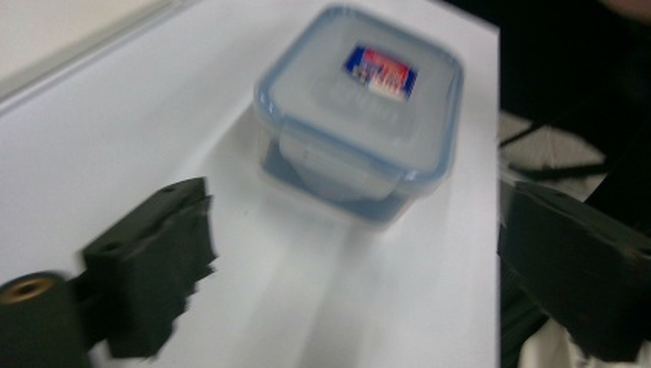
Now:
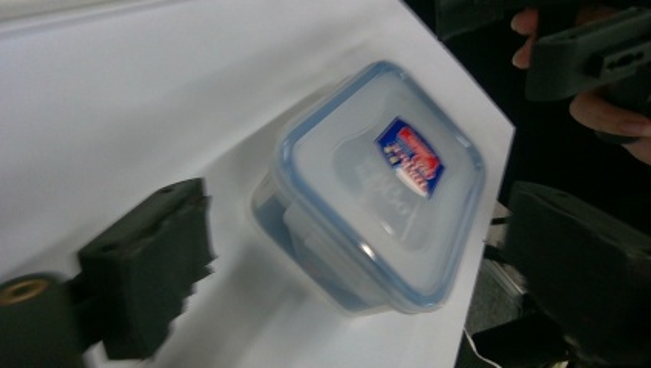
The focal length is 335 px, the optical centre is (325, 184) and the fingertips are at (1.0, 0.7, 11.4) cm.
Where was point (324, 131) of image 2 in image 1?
[292, 73]
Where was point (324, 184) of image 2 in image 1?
[304, 111]
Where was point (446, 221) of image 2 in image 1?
[430, 113]
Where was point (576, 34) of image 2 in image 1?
out of view
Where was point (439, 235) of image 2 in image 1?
[427, 124]
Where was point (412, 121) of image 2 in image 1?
[372, 45]
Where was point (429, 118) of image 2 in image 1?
[389, 39]
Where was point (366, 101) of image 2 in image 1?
[324, 42]
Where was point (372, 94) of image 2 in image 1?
[327, 35]
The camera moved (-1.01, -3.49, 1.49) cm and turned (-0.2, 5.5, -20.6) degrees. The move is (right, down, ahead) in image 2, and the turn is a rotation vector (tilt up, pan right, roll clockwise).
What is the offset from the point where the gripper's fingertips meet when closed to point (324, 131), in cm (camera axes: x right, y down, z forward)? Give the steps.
In image 1: (292, 73)
Lens distortion: small
Corrected for the turn = (292, 73) rotated by (0.2, -5.5, 20.6) degrees = (302, 60)
Parallax in y = 60 − 131 = -71 px
Pixels from centre = 60 − 184 = -124 px
Depth = (focal length × move down − pixels from centre × move ahead) ÷ parallax = (335 × (-3.49) − (-124) × 1.49) ÷ (-71) = (-1169.15 − (-184.76)) ÷ (-71) = -984.39 ÷ (-71) = 13.9 cm
Right of the camera = (x − centre x) × depth ÷ focal length = (324 − 325) × 13.9 ÷ 335 = 0.0 cm
Down from the camera = (y − centre y) × depth ÷ focal length = (131 − 184) × 13.9 ÷ 335 = -2.2 cm
From the fingertips = (right, down, depth) − fingertips = (0.0, -2.2, 13.9) − (1.0, 0.7, 11.4) = (-1.0, -2.9, 2.5) cm
Would the fingertips close on that exact spot? no
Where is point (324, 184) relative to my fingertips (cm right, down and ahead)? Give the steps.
In image 1: (304, 111)
Lens distortion: small
Corrected for the turn = (304, 111) rotated by (0.2, -5.5, 20.6) degrees = (300, 101)
Parallax in y = 101 − 184 = -83 px
Pixels from centre = 101 − 184 = -83 px
Depth = (focal length × move down − pixels from centre × move ahead) ÷ parallax = (335 × (-3.49) − (-83) × 1.49) ÷ (-83) = (-1169.15 − (-123.67)) ÷ (-83) = -1045.48 ÷ (-83) = 12.6 cm
Right of the camera = (x − centre x) × depth ÷ focal length = (324 − 325) × 12.6 ÷ 335 = 0.0 cm
Down from the camera = (y − centre y) × depth ÷ focal length = (184 − 184) × 12.6 ÷ 335 = 0.0 cm
From the fingertips = (right, down, depth) − fingertips = (0.0, 0.0, 12.6) − (1.0, 0.7, 11.4) = (-1.0, -0.7, 1.2) cm
Would the fingertips close on that exact spot? no
